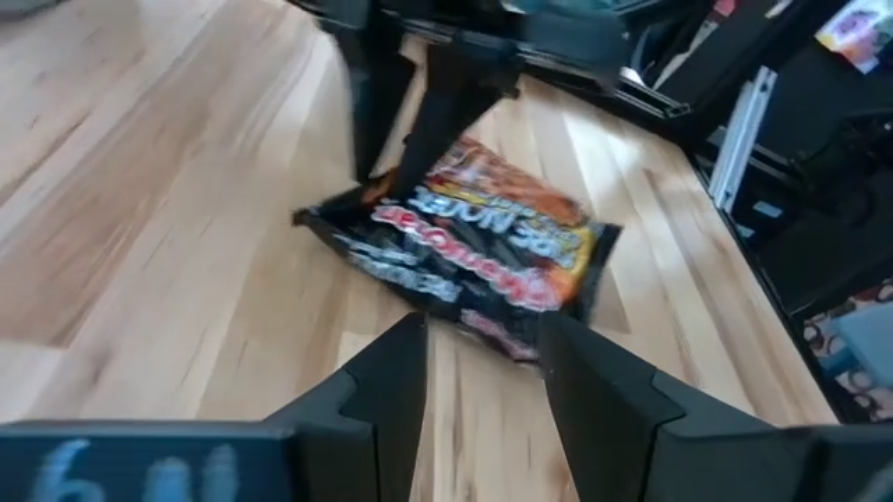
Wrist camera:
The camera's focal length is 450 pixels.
gap fingertips the packet at [489, 250] (centimetres) = 11.3
